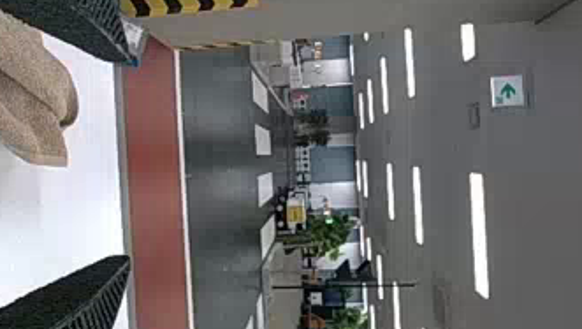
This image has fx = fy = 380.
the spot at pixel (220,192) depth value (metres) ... 4.26
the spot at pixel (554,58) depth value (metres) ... 2.56
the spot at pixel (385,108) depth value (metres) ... 8.58
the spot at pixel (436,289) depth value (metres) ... 5.57
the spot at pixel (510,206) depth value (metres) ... 3.32
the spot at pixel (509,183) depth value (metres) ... 3.31
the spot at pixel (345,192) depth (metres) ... 14.08
